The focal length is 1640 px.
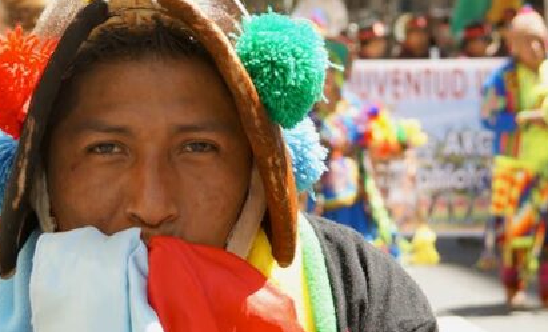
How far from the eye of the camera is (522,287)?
11752mm

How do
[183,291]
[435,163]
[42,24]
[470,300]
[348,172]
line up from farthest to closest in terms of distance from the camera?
1. [435,163]
2. [470,300]
3. [348,172]
4. [42,24]
5. [183,291]

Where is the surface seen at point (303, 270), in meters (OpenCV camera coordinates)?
(0.04, 0.14, 2.20)

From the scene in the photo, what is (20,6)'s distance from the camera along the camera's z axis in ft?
18.1

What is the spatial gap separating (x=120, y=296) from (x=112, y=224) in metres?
0.16

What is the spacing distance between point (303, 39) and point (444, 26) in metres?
26.4

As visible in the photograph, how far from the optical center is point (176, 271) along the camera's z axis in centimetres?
197

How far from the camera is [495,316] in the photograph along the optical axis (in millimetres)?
11426

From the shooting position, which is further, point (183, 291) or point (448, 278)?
point (448, 278)

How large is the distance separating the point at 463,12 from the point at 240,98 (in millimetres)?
21432

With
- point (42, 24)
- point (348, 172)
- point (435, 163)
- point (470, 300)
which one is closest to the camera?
point (42, 24)

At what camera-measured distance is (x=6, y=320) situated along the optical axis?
208 cm

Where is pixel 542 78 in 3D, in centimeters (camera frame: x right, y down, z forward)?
(182, -60, 1136)

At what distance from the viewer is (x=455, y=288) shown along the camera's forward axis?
1290 centimetres

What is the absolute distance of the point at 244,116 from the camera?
6.74ft

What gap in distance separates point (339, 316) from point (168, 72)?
395mm

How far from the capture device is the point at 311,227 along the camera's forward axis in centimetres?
232

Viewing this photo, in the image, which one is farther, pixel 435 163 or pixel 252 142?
pixel 435 163

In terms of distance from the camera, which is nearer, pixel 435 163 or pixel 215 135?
pixel 215 135

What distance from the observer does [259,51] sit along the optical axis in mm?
2086

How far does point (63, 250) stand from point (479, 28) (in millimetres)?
15499

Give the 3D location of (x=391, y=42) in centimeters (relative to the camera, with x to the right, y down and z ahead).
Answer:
(152, -161, 2146)

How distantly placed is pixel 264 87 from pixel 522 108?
32.9 feet
